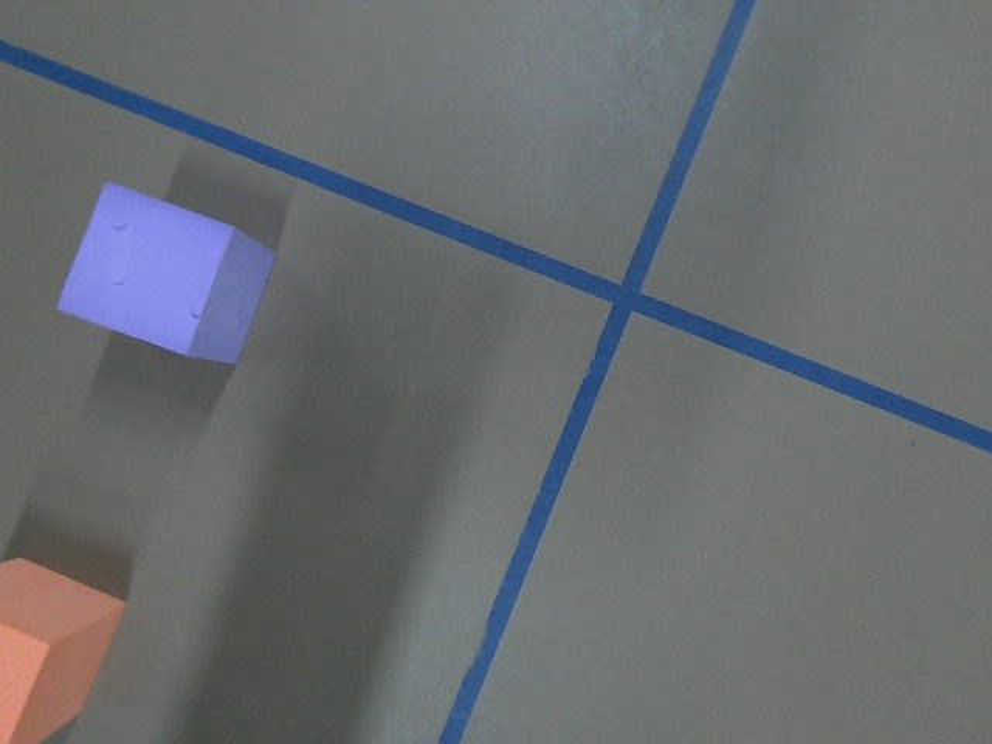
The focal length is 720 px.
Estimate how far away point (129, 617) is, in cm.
36.0
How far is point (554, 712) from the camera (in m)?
0.359
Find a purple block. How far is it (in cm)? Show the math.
Position in the image: (163, 275)
Opposite edges: (145, 339), (191, 211)
Size in pixels = √((191 − 145)² + (339 − 211)²) = 136 px
True size ≈ 5.9 cm
Distance = focal length × true size ÷ size in pixels = 720 × 5.9 ÷ 136 = 31.2 cm
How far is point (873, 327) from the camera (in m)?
0.366
